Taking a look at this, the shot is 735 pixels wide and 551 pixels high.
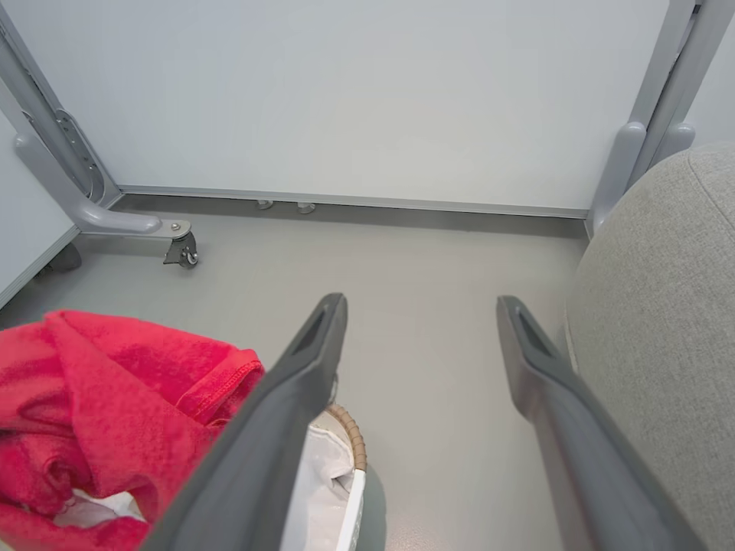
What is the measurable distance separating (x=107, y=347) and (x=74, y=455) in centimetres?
6.0

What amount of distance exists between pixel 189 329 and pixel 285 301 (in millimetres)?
156

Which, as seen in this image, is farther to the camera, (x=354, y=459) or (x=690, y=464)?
(x=354, y=459)

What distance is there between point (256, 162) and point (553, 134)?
510 millimetres

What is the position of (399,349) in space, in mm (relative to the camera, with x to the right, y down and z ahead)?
(48, 111, 563)

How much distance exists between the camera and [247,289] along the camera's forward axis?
68.6cm

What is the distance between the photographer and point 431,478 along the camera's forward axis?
434mm

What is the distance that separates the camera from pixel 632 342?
269 mm

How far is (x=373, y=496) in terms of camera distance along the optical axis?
42.9cm

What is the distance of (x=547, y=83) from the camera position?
0.499 m

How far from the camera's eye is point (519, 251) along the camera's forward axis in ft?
2.213

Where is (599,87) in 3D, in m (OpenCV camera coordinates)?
(0.322, -0.262, 0.488)

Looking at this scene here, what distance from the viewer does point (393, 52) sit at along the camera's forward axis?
0.520 m

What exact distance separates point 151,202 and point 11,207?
0.310m

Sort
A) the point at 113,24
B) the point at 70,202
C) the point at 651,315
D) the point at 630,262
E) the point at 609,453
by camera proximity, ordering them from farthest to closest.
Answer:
the point at 70,202, the point at 113,24, the point at 630,262, the point at 651,315, the point at 609,453

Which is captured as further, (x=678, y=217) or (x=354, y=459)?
(x=354, y=459)

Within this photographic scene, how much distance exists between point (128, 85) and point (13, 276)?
0.358 meters

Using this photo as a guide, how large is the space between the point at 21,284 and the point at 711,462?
88.2 centimetres

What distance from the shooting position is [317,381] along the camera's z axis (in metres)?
0.088

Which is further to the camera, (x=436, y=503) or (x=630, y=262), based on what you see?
(x=436, y=503)

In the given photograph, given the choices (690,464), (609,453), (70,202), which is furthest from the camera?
(70,202)

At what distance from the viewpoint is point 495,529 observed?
1.279 ft

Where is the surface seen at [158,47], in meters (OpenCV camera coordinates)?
(-0.316, -0.347, 0.591)
